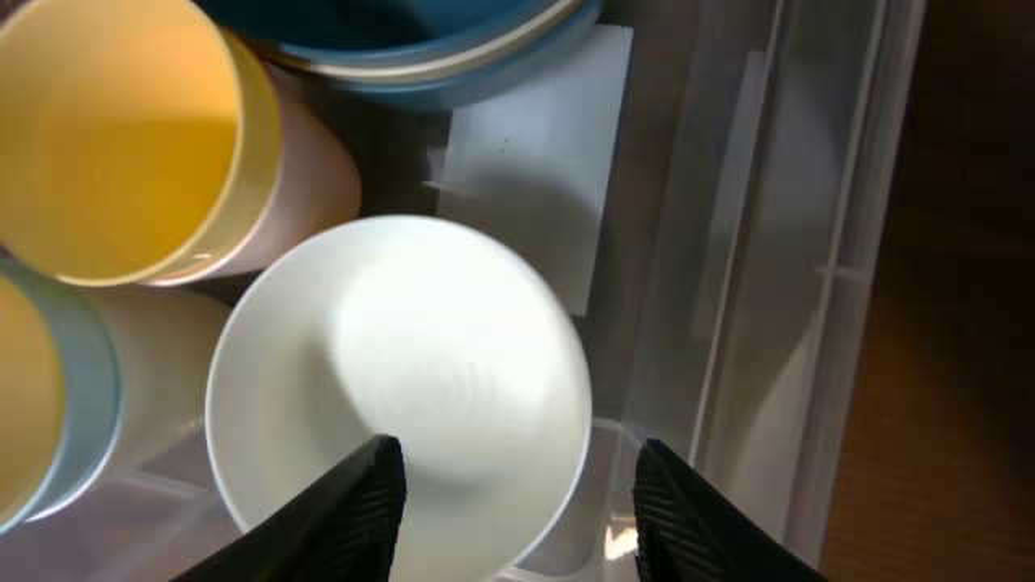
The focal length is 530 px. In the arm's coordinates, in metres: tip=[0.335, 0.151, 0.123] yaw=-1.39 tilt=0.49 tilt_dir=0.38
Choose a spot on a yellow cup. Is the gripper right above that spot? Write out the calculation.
Yellow cup: at (141, 143)
Going straight down, the gripper lands at: (538, 405)
Offset right in the image ≈ -0.111 m
Offset up in the image ≈ 0.078 m
Image right, in the arm's axes = (cos(yaw), sin(yaw)) = (cos(-1.39), sin(-1.39)) = (0.180, -0.984)
Image up, in the arm's axes = (-sin(yaw), cos(yaw)) = (0.984, 0.180)
Move = offset right × image right + offset up × image up = -0.111 × (0.180, -0.984) + 0.078 × (0.984, 0.180) = (0.057, 0.123) m
Target = tip + move = (0.335, 0.151) + (0.057, 0.123) = (0.392, 0.274) m
Distance to move = √(0.057² + 0.123²) = 0.136 m
Lined up (within 0.02 m)? 0.136 ≥ 0.02, so no
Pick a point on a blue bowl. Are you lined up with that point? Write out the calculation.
Blue bowl: at (358, 33)
Going straight down, the gripper lands at: (538, 405)
Offset right in the image ≈ -0.074 m
Offset up in the image ≈ 0.142 m
Image right, in the arm's axes = (cos(yaw), sin(yaw)) = (cos(-1.39), sin(-1.39)) = (0.180, -0.984)
Image up, in the arm's axes = (-sin(yaw), cos(yaw)) = (0.984, 0.180)
Move = offset right × image right + offset up × image up = -0.074 × (0.180, -0.984) + 0.142 × (0.984, 0.180) = (0.126, 0.098) m
Target = tip + move = (0.335, 0.151) + (0.126, 0.098) = (0.461, 0.249) m
Distance to move = √(0.126² + 0.098²) = 0.160 m
Lined up (within 0.02 m)? 0.160 ≥ 0.02, so no
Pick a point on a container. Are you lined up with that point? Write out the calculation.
Container: at (699, 388)
Going straight down, the gripper lands at: (538, 405)
Offset right in the image ≈ 0.065 m
Offset up in the image ≈ -0.001 m
Image right, in the arm's axes = (cos(yaw), sin(yaw)) = (cos(-1.39), sin(-1.39)) = (0.180, -0.984)
Image up, in the arm's axes = (-sin(yaw), cos(yaw)) = (0.984, 0.180)
Move = offset right × image right + offset up × image up = 0.065 × (0.180, -0.984) + (-0.001) × (0.984, 0.180) = (0.011, -0.064) m
Target = tip + move = (0.335, 0.151) + (0.011, -0.064) = (0.346, 0.087) m
Distance to move = √(0.011² + (-0.064)²) = 0.065 m
Lined up (within 0.02 m)? 0.065 ≥ 0.02, so no
